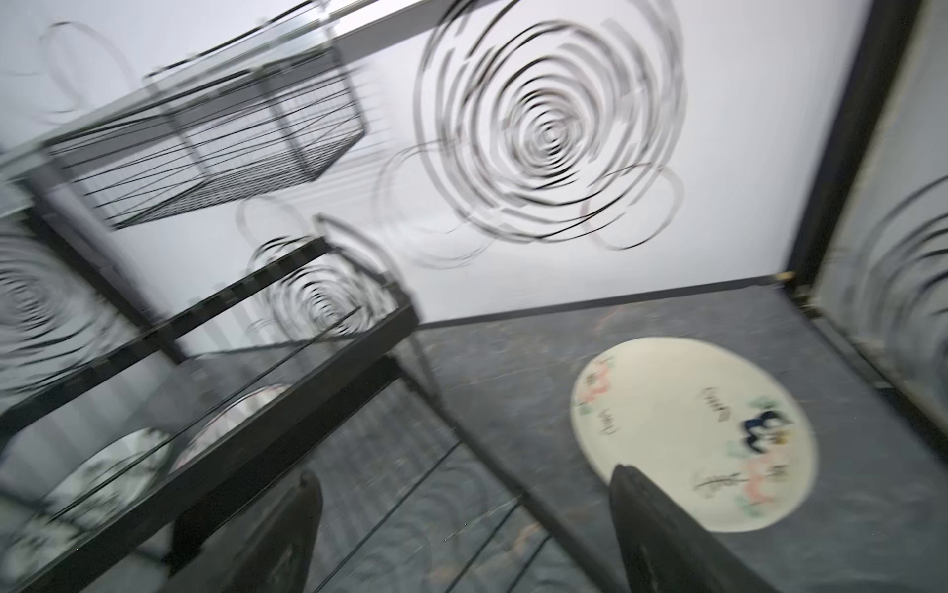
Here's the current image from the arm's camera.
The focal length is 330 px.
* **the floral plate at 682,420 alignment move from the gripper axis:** 22.7 cm to the right; 17.2 cm down
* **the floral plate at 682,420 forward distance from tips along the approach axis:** 18.4 cm
